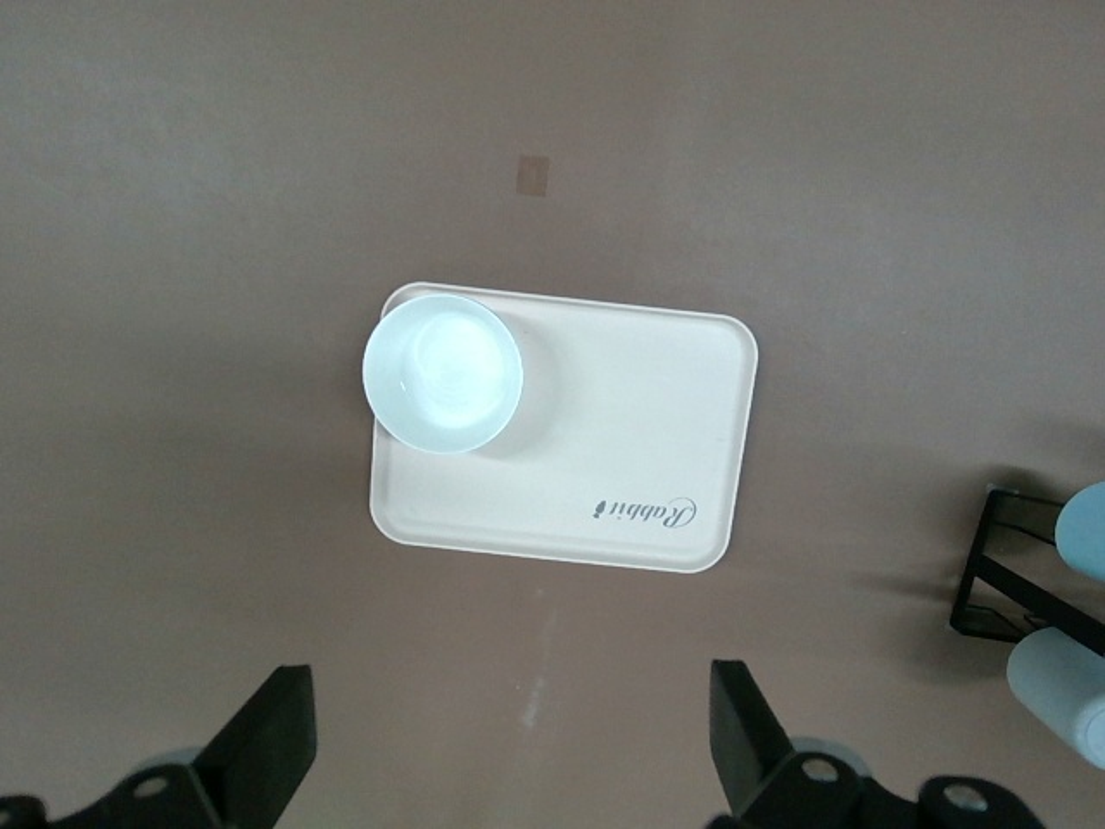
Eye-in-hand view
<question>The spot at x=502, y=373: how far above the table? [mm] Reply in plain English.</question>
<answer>Measured up from the table, the spot at x=502, y=373 is at 22 millimetres.</answer>
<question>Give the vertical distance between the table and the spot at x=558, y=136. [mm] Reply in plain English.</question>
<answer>Measured up from the table, the spot at x=558, y=136 is at 0 millimetres.</answer>
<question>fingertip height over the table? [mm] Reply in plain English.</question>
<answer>The fingertips are 403 millimetres off the table.</answer>
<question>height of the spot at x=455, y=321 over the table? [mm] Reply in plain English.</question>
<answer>Measured up from the table, the spot at x=455, y=321 is at 20 millimetres.</answer>
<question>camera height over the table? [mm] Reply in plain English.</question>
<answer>The lens's height over the table is 553 millimetres.</answer>
